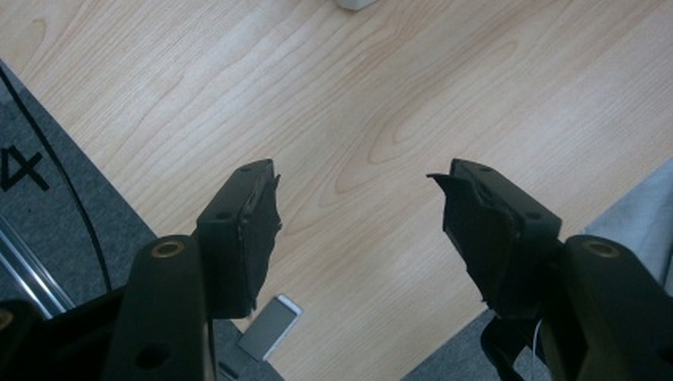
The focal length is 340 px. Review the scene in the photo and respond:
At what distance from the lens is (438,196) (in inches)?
9.17

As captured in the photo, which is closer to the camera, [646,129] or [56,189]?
[646,129]

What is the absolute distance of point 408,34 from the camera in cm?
22.8

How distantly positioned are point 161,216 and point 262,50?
5.27 inches

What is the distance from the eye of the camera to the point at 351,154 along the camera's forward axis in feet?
0.763

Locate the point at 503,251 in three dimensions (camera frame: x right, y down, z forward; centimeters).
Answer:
(3.9, 1.4, 7.8)

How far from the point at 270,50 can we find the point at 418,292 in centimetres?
19.3

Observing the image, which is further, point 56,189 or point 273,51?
point 56,189

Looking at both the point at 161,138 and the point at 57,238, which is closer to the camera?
the point at 161,138

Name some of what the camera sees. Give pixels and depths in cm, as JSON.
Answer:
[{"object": "small grey tag", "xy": [270, 326], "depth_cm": 23.7}]

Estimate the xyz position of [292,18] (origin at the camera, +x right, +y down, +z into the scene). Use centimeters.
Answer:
(-2.8, -11.5, 22.9)

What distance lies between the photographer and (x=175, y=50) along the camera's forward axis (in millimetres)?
232

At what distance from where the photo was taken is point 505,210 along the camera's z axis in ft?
0.262

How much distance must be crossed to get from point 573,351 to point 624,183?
229 mm

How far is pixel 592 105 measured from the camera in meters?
0.228

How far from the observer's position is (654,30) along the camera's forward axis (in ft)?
0.738

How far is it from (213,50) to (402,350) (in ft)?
0.798

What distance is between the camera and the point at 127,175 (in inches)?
9.31
